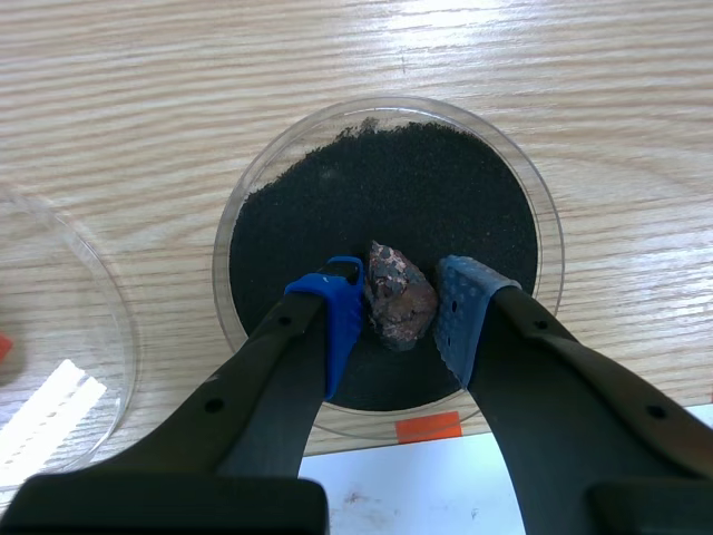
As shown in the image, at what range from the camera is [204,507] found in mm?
50

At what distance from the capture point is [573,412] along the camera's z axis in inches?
3.29

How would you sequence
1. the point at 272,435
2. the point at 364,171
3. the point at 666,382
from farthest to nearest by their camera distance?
the point at 666,382
the point at 364,171
the point at 272,435

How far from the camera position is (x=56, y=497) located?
0.051 meters

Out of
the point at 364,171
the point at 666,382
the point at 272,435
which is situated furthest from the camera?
the point at 666,382

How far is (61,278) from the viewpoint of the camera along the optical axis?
4.75 inches

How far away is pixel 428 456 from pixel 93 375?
105 mm

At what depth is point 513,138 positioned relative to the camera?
119 millimetres

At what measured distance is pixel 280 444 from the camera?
0.093 meters

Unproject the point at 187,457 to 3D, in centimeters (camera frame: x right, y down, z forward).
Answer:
(-2.6, 2.8, 6.6)

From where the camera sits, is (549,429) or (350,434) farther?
(350,434)

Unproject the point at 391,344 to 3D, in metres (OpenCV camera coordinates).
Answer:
(0.010, 0.022, 0.138)

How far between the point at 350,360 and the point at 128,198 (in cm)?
7.6

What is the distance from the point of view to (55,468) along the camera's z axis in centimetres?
13.4

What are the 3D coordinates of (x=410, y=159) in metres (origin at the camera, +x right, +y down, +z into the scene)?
(0.013, -0.031, 0.118)

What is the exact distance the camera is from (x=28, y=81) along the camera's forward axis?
0.358 feet

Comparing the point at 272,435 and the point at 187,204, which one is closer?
the point at 272,435

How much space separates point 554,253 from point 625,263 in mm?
23

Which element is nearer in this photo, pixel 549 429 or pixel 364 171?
pixel 549 429

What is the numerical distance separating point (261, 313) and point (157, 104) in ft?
0.202

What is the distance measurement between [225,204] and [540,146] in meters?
0.088

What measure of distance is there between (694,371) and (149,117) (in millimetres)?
179

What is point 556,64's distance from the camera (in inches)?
4.55
